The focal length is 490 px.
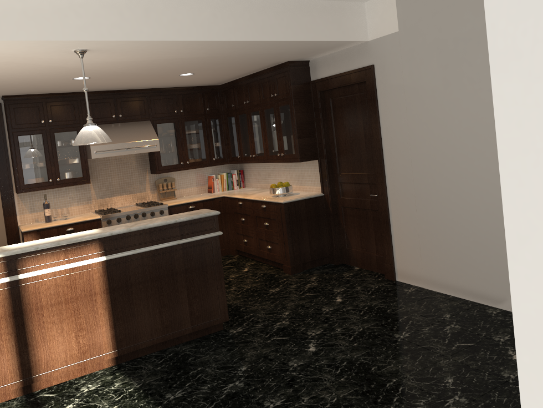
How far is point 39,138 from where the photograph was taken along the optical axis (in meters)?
6.33

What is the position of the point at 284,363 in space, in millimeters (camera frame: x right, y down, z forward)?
(98, 1188, 3803)

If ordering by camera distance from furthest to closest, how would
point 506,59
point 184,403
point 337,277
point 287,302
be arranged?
point 337,277 → point 287,302 → point 184,403 → point 506,59

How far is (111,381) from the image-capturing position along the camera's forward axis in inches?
151

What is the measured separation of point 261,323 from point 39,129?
3965 millimetres

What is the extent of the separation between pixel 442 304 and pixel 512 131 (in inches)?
174

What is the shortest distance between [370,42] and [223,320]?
3.17 meters

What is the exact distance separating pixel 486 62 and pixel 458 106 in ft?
1.49

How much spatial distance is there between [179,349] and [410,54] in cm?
343

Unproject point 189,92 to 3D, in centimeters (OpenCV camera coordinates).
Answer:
(-125, -169, 733)

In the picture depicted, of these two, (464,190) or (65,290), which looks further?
(464,190)

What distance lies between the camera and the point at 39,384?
383 centimetres

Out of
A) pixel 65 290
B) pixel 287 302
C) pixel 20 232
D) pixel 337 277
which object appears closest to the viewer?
pixel 65 290

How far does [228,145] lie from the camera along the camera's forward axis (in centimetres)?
770

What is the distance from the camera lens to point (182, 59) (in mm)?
4941

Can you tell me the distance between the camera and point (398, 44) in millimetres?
4747

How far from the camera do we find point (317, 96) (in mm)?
5994

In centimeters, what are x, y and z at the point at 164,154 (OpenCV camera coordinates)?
(-158, -74, 721)

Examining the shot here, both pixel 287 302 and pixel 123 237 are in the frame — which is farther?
pixel 287 302

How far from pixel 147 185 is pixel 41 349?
3.90 metres

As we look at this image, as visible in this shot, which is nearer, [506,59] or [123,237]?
[506,59]

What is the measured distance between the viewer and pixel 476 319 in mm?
4181

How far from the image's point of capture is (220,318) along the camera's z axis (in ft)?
14.7
